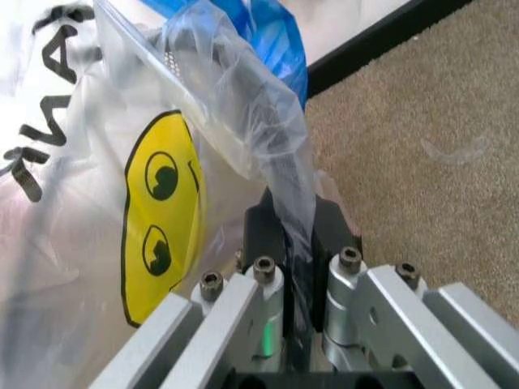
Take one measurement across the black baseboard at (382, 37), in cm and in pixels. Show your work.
Real size ≈ 4.5 cm
Edge pixels: (375, 24), (390, 49)
Size in the image = √((390 − 375)² + (49 − 24)²) = 29 px
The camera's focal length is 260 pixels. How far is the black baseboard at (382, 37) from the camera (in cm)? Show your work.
Distance = focal length × real size / size in the image = 260 × 4.5 / 29 = 40.3 cm
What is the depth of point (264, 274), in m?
0.082
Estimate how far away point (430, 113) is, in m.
0.375
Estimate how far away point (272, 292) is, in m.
0.081
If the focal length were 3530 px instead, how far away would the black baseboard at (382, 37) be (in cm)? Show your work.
Distance = focal length × real size / size in the image = 3530 × 4.5 / 29 = 547.8 cm
